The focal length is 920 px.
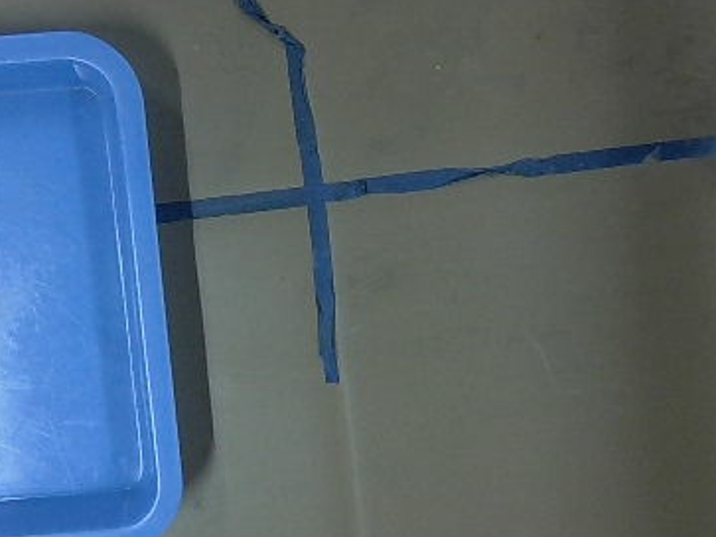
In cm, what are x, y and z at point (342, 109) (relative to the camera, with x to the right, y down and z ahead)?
(-0.8, -8.2, 47.5)

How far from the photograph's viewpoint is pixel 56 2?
1.499ft

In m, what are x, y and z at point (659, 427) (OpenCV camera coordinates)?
(0.164, 0.087, 0.512)

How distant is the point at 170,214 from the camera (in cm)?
47.6

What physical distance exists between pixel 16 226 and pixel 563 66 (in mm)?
296

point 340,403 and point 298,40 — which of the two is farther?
point 340,403

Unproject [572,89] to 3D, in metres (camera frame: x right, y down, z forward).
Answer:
(0.111, -0.093, 0.482)

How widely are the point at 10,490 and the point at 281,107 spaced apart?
0.254 metres

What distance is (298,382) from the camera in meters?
0.494

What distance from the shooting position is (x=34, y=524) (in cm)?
47.9

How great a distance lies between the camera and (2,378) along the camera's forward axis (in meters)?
0.482

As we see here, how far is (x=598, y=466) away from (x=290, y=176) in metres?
0.232

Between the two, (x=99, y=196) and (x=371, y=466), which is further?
(x=371, y=466)

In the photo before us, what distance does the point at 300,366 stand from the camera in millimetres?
493

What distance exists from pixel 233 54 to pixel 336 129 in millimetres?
65

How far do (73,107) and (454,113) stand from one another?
0.196m

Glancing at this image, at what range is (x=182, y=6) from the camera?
0.461 m

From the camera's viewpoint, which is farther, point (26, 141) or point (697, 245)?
point (697, 245)

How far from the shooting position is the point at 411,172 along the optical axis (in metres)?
0.482

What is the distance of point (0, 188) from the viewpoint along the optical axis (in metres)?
0.468

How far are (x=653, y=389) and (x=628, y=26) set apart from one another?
194mm
